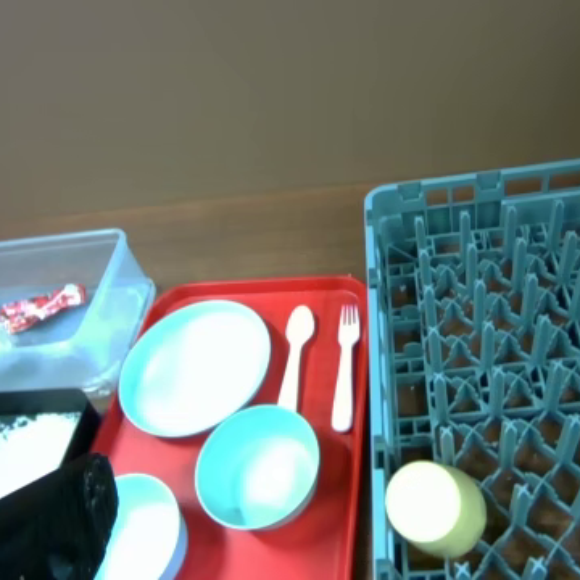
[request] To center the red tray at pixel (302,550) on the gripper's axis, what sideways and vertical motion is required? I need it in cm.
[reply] left: 5.8, then down: 34.1
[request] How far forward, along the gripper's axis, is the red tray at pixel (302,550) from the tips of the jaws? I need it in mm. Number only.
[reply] 259
